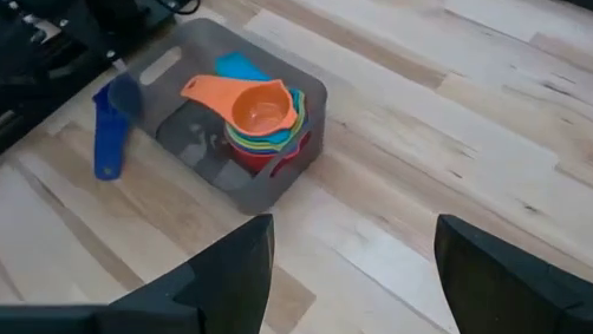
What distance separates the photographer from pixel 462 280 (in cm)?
8.6

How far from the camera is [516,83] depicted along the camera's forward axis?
0.428m

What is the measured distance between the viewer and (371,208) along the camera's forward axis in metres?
0.383

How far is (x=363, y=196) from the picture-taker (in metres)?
0.389

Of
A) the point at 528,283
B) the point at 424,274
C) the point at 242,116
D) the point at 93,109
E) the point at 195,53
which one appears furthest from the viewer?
the point at 93,109

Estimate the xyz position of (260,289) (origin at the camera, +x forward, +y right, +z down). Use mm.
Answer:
(90, -8, 29)

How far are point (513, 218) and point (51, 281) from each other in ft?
1.503

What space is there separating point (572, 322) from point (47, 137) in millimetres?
554

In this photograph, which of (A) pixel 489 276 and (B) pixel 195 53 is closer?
(A) pixel 489 276

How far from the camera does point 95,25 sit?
0.524m

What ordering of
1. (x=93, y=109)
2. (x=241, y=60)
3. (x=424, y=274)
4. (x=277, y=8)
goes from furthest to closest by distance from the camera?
(x=277, y=8) > (x=93, y=109) > (x=241, y=60) > (x=424, y=274)

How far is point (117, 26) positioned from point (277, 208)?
33.3 cm

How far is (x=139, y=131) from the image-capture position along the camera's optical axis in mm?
470

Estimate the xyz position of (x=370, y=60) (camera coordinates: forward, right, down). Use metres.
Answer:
(0.474, 0.093, -0.133)

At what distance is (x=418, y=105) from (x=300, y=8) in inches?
8.93

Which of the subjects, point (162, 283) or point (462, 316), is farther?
point (462, 316)

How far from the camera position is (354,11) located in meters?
0.518

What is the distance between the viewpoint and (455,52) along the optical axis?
0.461 metres

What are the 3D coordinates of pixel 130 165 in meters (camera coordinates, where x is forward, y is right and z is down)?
(0.448, -0.188, -0.002)

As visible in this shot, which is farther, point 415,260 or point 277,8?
point 277,8

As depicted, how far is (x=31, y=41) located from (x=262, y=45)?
0.824 ft

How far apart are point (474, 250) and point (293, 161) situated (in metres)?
0.300

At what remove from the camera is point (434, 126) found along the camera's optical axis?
41.6 cm
